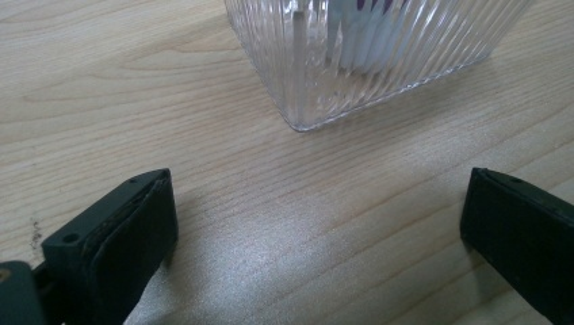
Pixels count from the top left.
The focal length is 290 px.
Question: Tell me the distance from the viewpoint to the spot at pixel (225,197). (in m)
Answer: 0.102 m

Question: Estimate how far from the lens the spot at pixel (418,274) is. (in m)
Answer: 0.090 m

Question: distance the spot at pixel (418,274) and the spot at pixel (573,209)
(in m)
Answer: 0.043 m

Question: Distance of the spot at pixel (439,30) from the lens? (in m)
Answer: 0.093 m

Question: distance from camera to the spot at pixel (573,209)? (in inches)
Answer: 2.4 in

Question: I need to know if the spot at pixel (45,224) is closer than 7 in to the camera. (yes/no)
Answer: Yes

